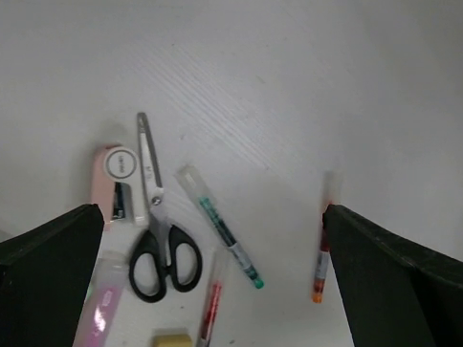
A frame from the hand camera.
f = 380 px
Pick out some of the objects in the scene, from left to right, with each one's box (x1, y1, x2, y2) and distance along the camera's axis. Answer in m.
- black scissors: [129, 113, 203, 303], 0.314 m
- green pen: [176, 165, 264, 289], 0.318 m
- red pen: [312, 171, 342, 303], 0.385 m

